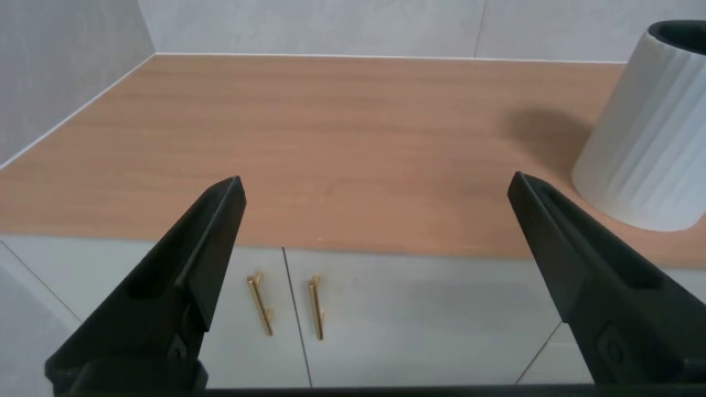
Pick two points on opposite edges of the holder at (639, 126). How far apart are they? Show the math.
True size ≈ 21.1 cm
Opposite edges: (639, 40), (639, 227)
Size in pixels = 227 − 40 = 187 px
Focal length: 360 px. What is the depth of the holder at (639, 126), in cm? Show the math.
Distance from the camera = focal length × true size ÷ size in pixels = 360 × 21.1 ÷ 187 = 40.6 cm
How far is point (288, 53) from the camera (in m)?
0.882
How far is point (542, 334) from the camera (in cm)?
56.0
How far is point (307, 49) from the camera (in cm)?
87.2
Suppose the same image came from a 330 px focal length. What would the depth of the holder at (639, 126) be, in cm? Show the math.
Distance from the camera = focal length × true size ÷ size in pixels = 330 × 21.1 ÷ 187 = 37.2 cm
